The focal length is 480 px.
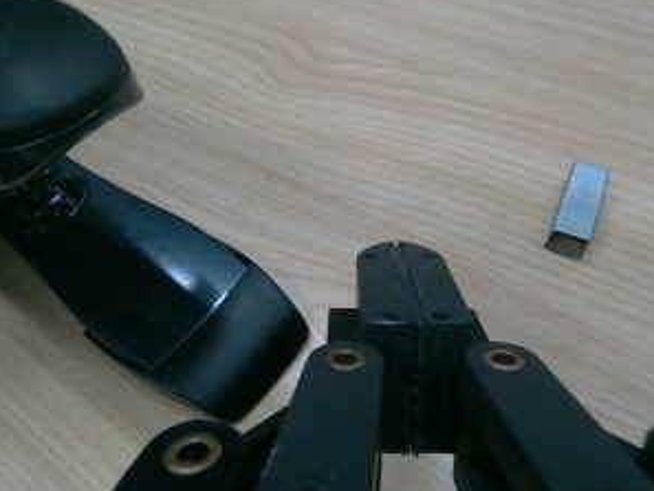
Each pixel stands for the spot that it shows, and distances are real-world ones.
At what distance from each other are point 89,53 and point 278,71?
0.174 m

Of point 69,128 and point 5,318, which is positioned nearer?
point 69,128

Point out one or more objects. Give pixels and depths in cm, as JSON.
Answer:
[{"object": "staple strip", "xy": [578, 208], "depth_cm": 15.8}]

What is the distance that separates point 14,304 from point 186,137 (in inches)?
3.78

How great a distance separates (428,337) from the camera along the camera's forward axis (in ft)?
0.202

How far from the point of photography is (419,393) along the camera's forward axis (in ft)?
0.213

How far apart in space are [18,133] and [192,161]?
14.0cm

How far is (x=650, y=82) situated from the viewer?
0.665 feet

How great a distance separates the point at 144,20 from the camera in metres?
0.290

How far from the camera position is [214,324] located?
0.146 meters

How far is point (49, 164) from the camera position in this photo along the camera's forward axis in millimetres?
79

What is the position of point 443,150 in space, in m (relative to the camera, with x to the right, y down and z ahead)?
(0.048, -0.039, 0.195)

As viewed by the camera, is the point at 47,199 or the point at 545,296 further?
the point at 47,199

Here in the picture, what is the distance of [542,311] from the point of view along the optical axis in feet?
0.485

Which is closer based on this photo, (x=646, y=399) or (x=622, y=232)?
(x=646, y=399)

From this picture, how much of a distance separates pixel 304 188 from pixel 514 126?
9.2 centimetres

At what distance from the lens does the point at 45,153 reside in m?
0.076

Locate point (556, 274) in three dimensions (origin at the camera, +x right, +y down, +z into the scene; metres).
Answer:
(0.076, 0.010, 0.155)
